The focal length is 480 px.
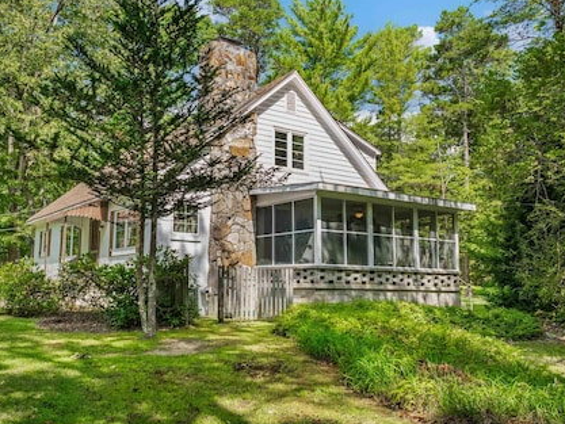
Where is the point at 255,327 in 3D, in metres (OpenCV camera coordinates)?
(-0.63, 2.63, 11.05)

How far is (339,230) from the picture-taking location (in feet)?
48.7

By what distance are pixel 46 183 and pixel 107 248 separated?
14467mm

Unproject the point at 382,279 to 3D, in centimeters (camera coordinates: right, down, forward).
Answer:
(315, 213, 1551)

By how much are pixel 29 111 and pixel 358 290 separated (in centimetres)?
2110

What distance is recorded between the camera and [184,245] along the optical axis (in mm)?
14089

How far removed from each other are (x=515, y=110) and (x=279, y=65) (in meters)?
17.8

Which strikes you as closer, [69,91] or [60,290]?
[69,91]

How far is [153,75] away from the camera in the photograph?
8.84m

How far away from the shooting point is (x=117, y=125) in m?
9.15

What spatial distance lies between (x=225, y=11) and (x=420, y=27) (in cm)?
1431

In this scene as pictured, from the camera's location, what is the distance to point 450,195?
30290mm

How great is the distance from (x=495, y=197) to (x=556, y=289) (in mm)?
10247

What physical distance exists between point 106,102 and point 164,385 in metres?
5.56

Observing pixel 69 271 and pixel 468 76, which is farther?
pixel 468 76

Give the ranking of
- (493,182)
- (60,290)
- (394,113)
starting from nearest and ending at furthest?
(60,290) → (493,182) → (394,113)

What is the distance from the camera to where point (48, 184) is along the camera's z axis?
2838 centimetres

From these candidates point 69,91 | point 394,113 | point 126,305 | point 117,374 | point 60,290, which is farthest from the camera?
point 394,113

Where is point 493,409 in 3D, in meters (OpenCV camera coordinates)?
(1.91, 1.79, 4.54)

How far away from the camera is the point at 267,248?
51.2 feet

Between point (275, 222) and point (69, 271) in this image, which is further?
point (275, 222)

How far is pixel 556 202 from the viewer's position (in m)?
18.1

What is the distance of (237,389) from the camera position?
5.49 metres
